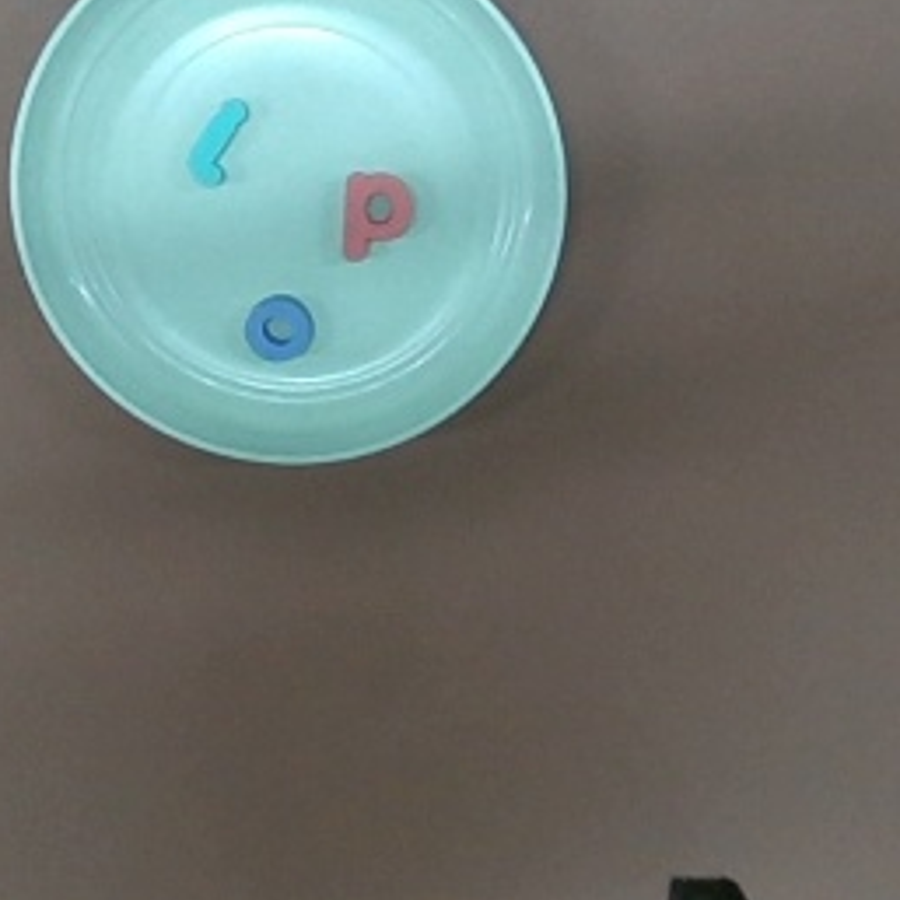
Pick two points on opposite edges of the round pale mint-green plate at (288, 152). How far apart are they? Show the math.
Actual span ≈ 19.7 cm
Edge pixels: (12, 187), (565, 187)
Span in pixels = 565 - 12 = 553 px
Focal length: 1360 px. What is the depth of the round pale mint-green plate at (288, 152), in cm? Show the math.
Distance from the camera = focal length × actual span / span in pixels = 1360 × 19.7 / 553 = 48.4 cm
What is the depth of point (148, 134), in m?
0.494
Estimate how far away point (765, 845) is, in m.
0.583
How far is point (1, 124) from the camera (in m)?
0.500
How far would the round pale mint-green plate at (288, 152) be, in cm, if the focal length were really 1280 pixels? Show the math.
Distance from the camera = focal length × actual span / span in pixels = 1280 × 19.7 / 553 = 45.6 cm
